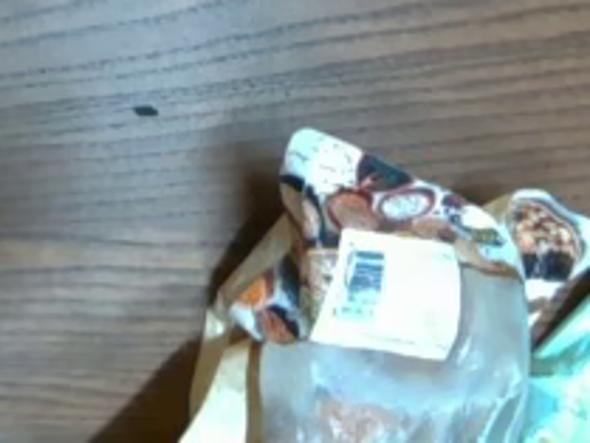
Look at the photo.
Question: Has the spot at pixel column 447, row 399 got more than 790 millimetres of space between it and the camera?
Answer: No.

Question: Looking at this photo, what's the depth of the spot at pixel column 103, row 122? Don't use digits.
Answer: Three hundred eleven millimetres.

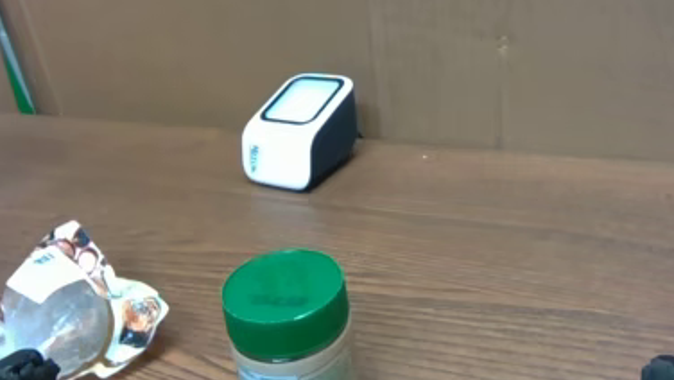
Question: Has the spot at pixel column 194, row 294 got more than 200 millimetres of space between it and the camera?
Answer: Yes.

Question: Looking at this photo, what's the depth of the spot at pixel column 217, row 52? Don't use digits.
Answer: Seven hundred seventy-six millimetres.

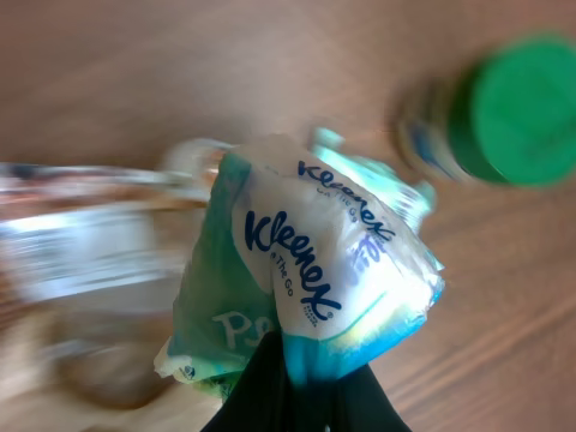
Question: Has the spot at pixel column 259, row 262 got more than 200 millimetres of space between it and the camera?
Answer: No.

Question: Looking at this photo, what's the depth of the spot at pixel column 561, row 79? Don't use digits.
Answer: One hundred sixty-five millimetres.

